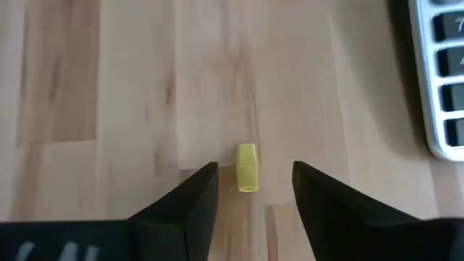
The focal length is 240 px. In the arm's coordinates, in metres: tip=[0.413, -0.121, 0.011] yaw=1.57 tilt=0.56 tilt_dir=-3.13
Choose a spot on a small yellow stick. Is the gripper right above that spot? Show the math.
Small yellow stick: at (246, 167)
Where the gripper would land: (257, 171)
Offset right in the picture ≈ -0.006 m
Offset up in the picture ≈ 0.002 m
Picture right, in the arm's axes = (cos(yaw), sin(yaw)) = (cos(1.57), sin(1.57)) = (0.001, 1.000)
Picture up, in the arm's axes = (-sin(yaw), cos(yaw)) = (-1.000, 0.001)
Move = offset right · picture right + offset up · picture up = -0.006 · (0.001, 1.000) + 0.002 · (-1.000, 0.001) = (-0.002, -0.006) m
Goal = tip + move = (0.413, -0.121) + (-0.002, -0.006) = (0.411, -0.127) m
Length of the move = √((-0.002)² + (-0.006)²) = 0.006 m
Lined up (within 0.02 m)? 0.006 < 0.02, so yes
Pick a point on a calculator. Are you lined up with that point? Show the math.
Calculator: at (443, 80)
Where the gripper would land: (257, 171)
Offset right in the picture ≈ 0.091 m
Offset up in the picture ≈ 0.044 m
Picture right, in the arm's axes = (cos(yaw), sin(yaw)) = (cos(1.57), sin(1.57)) = (0.001, 1.000)
Picture up, in the arm's axes = (-sin(yaw), cos(yaw)) = (-1.000, 0.001)
Move = offset right · picture right + offset up · picture up = 0.091 · (0.001, 1.000) + 0.044 · (-1.000, 0.001) = (-0.044, 0.091) m
Goal = tip + move = (0.413, -0.121) + (-0.044, 0.091) = (0.369, -0.030) m
Length of the move = √((-0.044)² + 0.091²) = 0.101 m
Lined up (within 0.02 m)? 0.101 ≥ 0.02, so no
